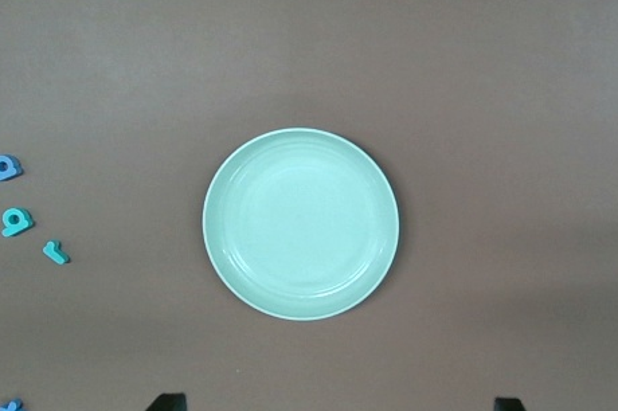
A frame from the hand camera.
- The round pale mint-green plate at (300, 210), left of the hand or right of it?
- For the round pale mint-green plate at (300, 210), it's left.
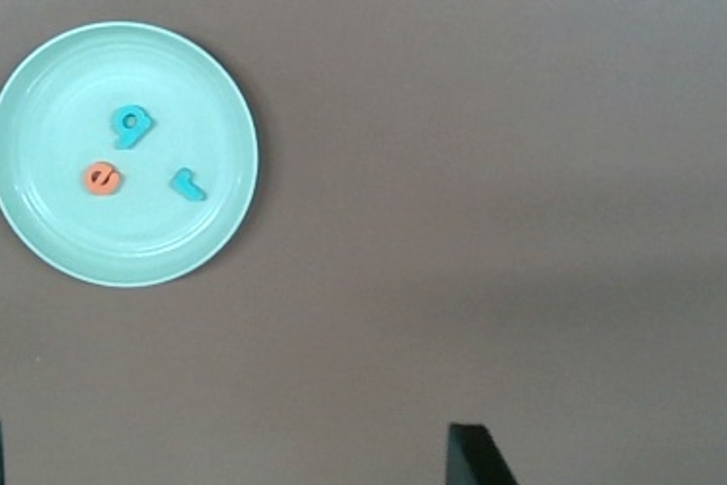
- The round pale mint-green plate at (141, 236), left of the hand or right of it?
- For the round pale mint-green plate at (141, 236), it's left.
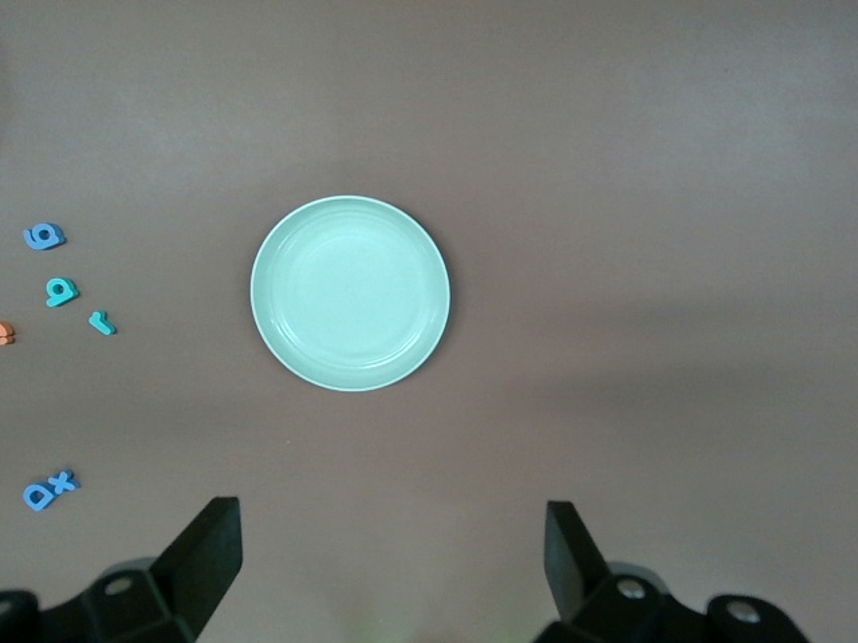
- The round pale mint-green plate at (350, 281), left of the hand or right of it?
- For the round pale mint-green plate at (350, 281), it's left.
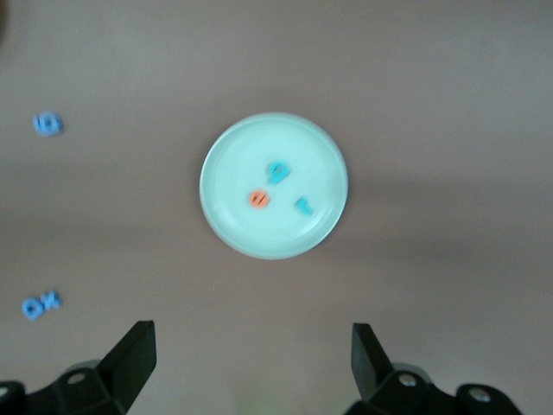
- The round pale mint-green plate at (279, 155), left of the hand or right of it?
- For the round pale mint-green plate at (279, 155), it's right.
